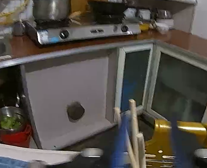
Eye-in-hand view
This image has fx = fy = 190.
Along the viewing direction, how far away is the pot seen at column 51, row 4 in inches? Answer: 37.9 inches.
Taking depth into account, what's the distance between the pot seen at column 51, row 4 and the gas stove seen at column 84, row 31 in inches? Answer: 10.0 inches.
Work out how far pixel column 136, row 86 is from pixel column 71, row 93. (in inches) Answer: 20.5 inches.
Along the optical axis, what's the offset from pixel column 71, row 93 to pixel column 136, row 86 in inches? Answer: 9.9 inches.
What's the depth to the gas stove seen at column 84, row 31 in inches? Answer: 40.7 inches.
